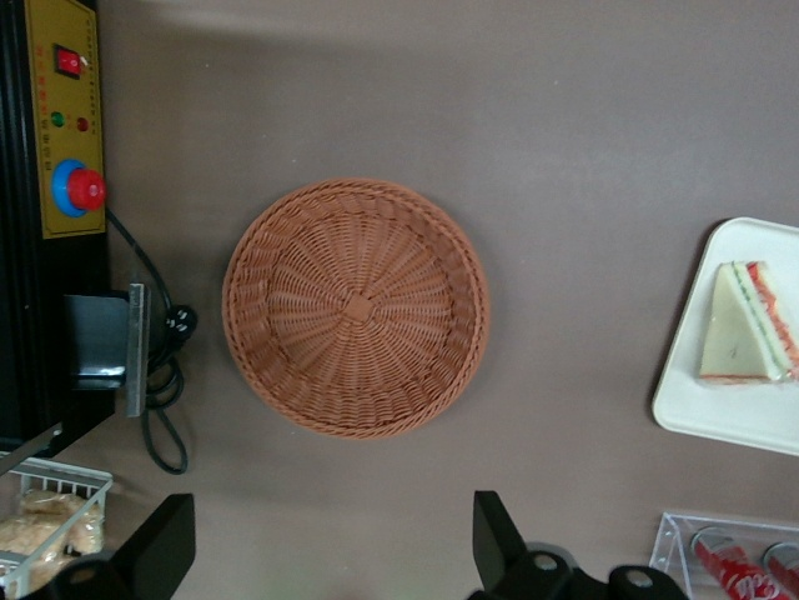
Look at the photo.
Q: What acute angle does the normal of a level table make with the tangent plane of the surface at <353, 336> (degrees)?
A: 87
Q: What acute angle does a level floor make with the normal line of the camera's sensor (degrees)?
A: 78
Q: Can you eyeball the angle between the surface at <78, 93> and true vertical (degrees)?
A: 2
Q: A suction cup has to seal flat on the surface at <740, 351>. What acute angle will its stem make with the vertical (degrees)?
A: 88
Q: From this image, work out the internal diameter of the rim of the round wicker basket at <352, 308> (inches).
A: 10.8
